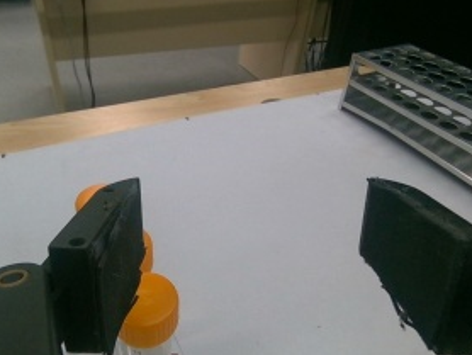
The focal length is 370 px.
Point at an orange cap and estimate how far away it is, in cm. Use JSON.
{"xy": [151, 320], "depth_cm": 10.7}
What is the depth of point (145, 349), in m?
0.113
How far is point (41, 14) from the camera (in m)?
1.296
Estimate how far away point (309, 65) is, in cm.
176.3
